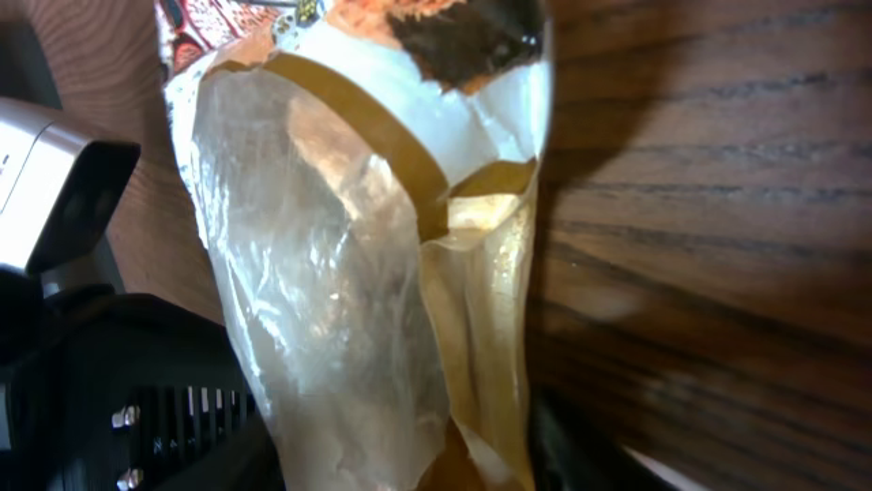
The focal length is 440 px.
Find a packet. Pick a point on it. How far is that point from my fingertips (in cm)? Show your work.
Where the fingertips would meet: pixel (431, 406), depth ≈ 9.5 cm
Packet: pixel (359, 117), depth ≈ 8.3 cm
Ahead = object depth − fingertip depth = 8.3 − 9.5 = -1.2 cm
Right of the fingertips ≈ -1.3 cm
Down from the fingertips ≈ -5.8 cm
Distance = √(ahead² + right² + down²) = √((-1.2)² + (-1.3)² + (-5.8)²) = 6.1 cm
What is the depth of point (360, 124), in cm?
8.2
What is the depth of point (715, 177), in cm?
6.5
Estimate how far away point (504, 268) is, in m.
0.084
